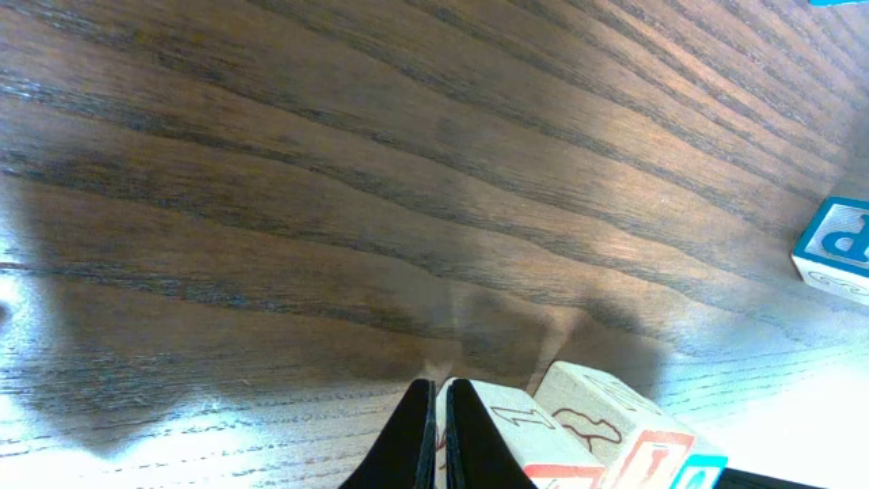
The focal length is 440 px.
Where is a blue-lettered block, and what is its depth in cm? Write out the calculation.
Position in the image: (835, 245)
Endpoints: (830, 197), (830, 292)
Size in pixels = 292 - 197 = 95 px
Physical size: about 3.9 cm
Depth = focal length * physical size / size in pixels = 440 * 3.9 / 95 = 18.1 cm
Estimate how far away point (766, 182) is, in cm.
15.1
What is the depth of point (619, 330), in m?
0.137
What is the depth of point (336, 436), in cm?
9.8
